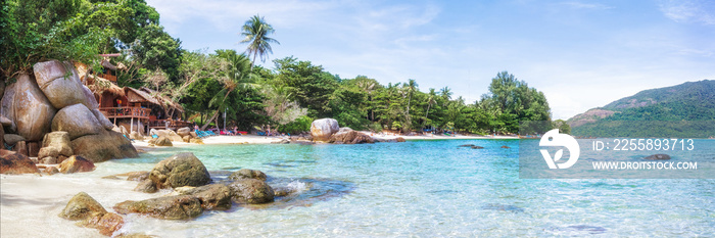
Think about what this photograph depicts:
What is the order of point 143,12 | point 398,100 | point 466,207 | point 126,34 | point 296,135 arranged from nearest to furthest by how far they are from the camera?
point 466,207, point 126,34, point 143,12, point 296,135, point 398,100

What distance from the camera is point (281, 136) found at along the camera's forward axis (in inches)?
1545

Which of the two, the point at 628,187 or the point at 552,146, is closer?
the point at 628,187

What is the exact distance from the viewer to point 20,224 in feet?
15.3

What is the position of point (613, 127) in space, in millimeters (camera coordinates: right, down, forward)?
(33390, 1066, 50875)

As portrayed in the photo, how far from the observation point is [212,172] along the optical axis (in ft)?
40.0

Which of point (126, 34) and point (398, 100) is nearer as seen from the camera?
point (126, 34)

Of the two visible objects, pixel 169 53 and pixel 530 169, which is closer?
pixel 530 169

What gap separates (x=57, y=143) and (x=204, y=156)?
262 inches

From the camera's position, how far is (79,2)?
1795 cm

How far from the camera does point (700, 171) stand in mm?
16812

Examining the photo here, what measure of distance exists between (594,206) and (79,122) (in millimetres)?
14904

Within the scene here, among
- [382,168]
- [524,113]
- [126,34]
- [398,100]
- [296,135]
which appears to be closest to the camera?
[382,168]

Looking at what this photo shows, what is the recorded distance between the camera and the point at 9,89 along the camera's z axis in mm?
12227

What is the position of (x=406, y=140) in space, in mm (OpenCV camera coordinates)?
(5935, 2624, 47688)

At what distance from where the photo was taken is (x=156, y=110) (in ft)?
110

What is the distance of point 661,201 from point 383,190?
6.36 meters

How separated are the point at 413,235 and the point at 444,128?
189 ft

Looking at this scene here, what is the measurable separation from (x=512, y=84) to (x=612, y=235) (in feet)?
255

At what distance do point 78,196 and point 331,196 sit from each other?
4.61 metres

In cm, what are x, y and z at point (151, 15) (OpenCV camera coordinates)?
(-1996, -1001, 3781)

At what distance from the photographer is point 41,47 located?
1273cm

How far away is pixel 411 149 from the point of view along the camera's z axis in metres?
30.1
